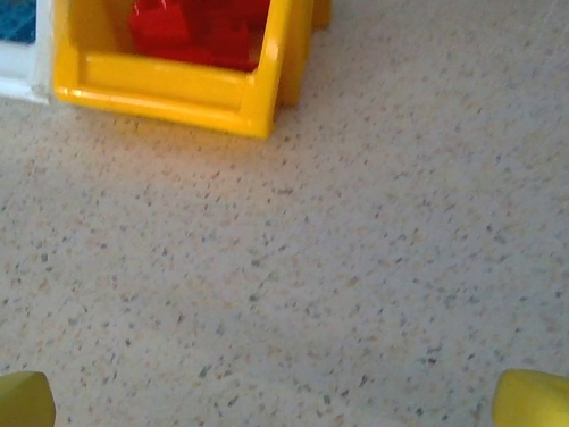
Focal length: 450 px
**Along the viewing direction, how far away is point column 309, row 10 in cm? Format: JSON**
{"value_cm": 24.2}

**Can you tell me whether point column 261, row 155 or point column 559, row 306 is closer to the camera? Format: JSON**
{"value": "point column 559, row 306"}

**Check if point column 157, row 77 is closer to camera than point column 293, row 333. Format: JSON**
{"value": false}

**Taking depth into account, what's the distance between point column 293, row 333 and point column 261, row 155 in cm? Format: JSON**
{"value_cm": 10.4}

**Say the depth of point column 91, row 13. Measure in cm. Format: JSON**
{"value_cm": 23.3}

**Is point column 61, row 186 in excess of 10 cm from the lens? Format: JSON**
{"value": true}

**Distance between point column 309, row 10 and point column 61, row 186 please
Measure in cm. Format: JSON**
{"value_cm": 16.3}

